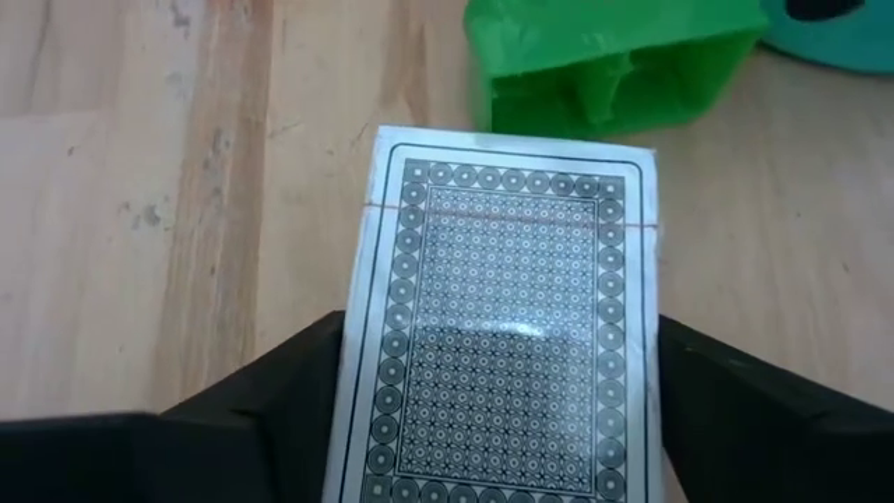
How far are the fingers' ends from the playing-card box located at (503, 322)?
1.9 centimeters
